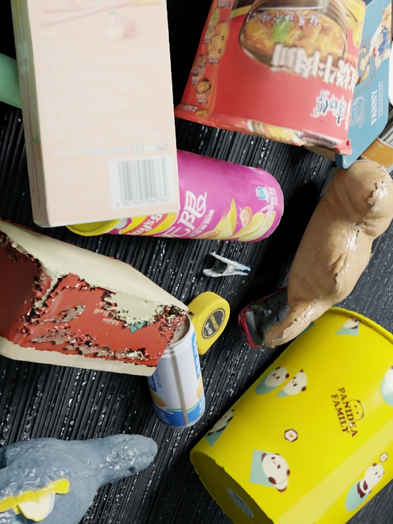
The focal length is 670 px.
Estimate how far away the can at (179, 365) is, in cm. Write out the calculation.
Edges: (177, 328), (191, 426)
Real size across the line of sight: about 9.6 cm
Apparent size = sqrt((191 - 177)^2 + (426 - 328)^2) = 99 px
Depth = focal length * real size / apparent size = 670 * 9.6 / 99 = 65.0 cm
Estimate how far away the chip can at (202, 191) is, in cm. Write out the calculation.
Edges: (67, 226), (270, 234)
Real size across the line of sight: about 15.9 cm
Apparent size = sqrt((270 - 67)^2 + (234 - 226)^2) = 203 px
Depth = focal length * real size / apparent size = 670 * 15.9 / 203 = 52.5 cm
